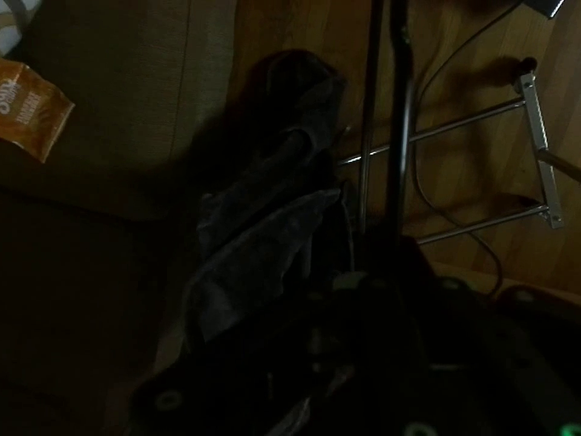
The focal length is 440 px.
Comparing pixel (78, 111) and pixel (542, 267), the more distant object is pixel (542, 267).
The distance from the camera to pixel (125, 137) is 795 millimetres.
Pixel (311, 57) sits 1113 millimetres from the camera.
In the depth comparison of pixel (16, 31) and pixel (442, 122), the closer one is pixel (16, 31).
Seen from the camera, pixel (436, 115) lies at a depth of 1109 millimetres.
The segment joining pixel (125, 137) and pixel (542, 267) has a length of 1077 millimetres.
